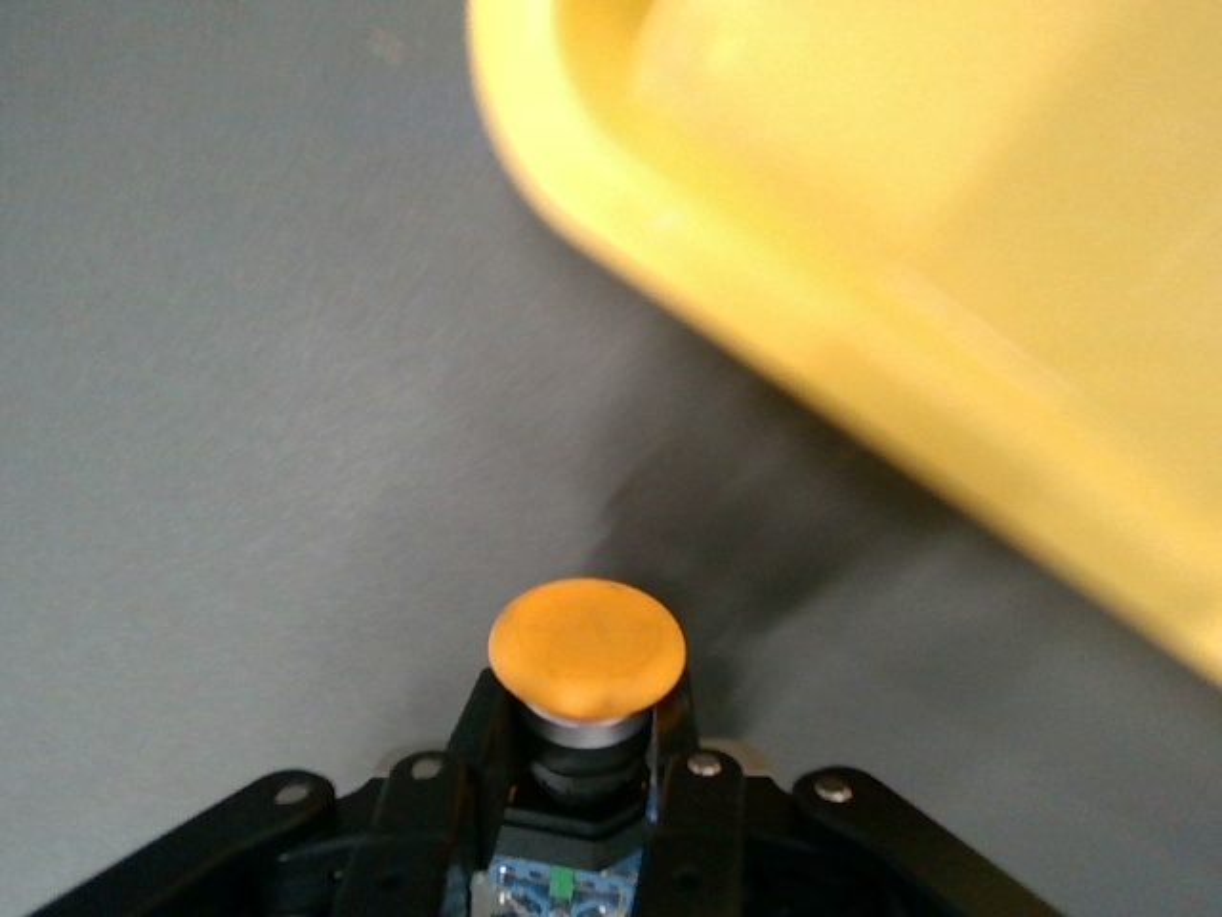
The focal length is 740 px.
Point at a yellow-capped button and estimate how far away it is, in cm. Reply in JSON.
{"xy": [587, 650], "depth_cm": 13.6}
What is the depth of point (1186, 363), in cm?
15.5
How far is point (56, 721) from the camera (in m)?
0.207
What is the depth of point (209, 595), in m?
0.190
